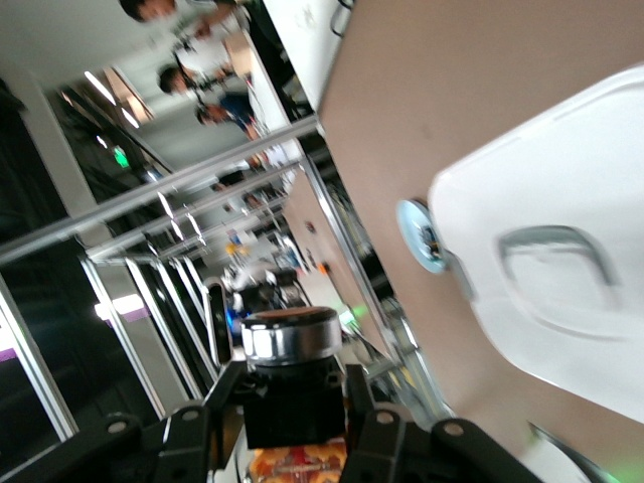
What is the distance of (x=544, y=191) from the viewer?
0.921ft

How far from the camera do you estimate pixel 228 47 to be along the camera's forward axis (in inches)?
84.59

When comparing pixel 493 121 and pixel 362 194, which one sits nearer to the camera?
pixel 493 121

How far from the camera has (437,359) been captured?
1.305 meters

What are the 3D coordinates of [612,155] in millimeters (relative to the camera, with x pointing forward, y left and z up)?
(222, -166, 50)

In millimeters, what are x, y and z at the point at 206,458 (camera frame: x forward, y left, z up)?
(94, 29, -52)

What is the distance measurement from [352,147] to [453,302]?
1.706ft

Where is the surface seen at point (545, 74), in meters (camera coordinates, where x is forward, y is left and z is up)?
(0.417, -0.239, 0.182)

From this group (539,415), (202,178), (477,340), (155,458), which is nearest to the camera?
(155,458)

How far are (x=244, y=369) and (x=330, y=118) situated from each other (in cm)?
115.1

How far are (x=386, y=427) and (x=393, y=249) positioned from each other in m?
1.113

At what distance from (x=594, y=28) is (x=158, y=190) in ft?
4.075

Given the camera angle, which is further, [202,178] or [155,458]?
[202,178]

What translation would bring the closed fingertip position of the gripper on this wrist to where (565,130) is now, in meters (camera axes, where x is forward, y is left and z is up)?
(0.080, -0.163, 0.131)

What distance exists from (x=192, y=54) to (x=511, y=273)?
2.509 m

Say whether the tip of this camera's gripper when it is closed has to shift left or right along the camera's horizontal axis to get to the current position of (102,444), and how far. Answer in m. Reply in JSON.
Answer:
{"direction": "left", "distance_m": 0.048}

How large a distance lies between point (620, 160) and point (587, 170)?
0.023 m

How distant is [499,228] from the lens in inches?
13.69

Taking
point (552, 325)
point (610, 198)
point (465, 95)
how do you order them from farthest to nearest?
point (465, 95) > point (552, 325) > point (610, 198)

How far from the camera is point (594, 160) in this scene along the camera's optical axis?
0.233 meters

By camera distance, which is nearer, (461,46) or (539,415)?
(461,46)

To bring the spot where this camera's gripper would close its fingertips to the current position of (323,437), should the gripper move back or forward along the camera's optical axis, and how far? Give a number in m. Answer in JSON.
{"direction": "back", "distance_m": 0.034}

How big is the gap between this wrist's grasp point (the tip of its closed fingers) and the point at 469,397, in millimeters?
1166

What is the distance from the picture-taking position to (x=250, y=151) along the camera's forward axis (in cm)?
135.9

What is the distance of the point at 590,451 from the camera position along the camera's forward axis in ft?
2.188

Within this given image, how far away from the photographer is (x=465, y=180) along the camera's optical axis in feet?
1.205

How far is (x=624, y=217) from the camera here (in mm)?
231
